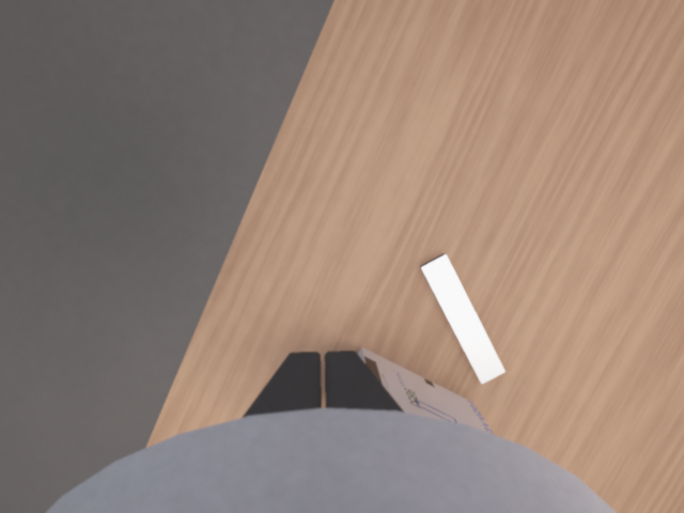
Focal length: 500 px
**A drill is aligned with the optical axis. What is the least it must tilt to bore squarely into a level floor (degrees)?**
around 10°

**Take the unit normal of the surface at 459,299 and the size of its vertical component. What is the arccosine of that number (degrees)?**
around 0°

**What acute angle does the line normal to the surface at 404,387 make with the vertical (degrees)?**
around 90°

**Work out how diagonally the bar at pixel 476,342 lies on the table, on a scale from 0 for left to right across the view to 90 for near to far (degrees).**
around 62°

